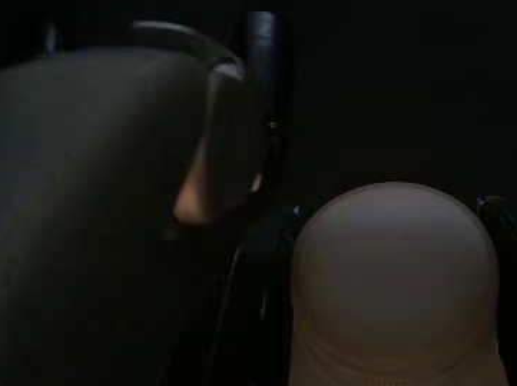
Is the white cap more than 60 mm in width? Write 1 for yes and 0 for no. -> 0
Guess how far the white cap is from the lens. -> 87 mm.
